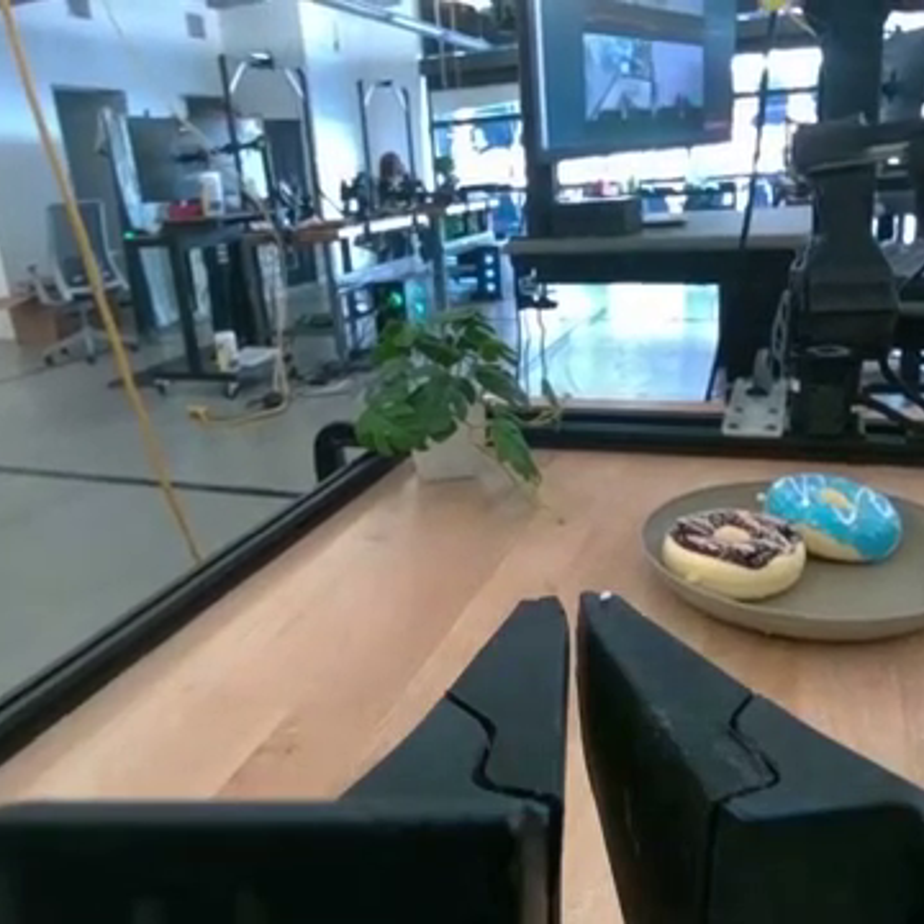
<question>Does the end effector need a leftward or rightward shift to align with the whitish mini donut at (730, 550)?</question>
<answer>right</answer>
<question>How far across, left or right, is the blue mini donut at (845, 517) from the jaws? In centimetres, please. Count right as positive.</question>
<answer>20.5</answer>
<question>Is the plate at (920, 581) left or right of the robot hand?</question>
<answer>right</answer>
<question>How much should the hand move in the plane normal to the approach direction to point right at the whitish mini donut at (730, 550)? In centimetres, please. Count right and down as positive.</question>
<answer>(12.8, 14.8)</answer>
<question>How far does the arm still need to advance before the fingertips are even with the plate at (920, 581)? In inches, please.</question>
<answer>13.0</answer>
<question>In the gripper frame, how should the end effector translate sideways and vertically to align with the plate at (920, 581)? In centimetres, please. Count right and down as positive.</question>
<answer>(23.9, 16.7)</answer>
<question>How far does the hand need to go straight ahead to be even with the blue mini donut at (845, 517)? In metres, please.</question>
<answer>0.362</answer>
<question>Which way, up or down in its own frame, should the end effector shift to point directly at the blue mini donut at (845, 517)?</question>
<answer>down</answer>
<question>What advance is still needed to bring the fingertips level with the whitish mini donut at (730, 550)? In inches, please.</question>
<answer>13.0</answer>
